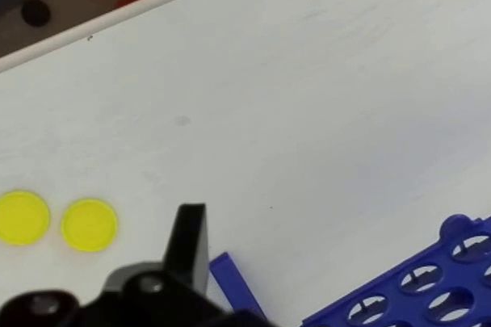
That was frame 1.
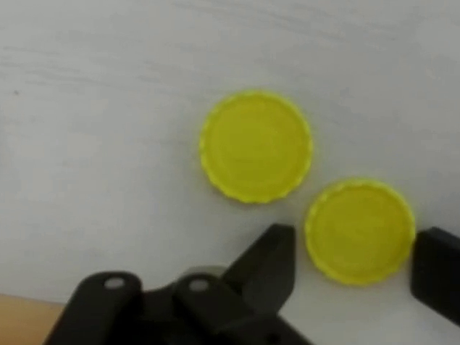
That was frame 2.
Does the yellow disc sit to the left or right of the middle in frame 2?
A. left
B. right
B
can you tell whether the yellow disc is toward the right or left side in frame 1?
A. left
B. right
A
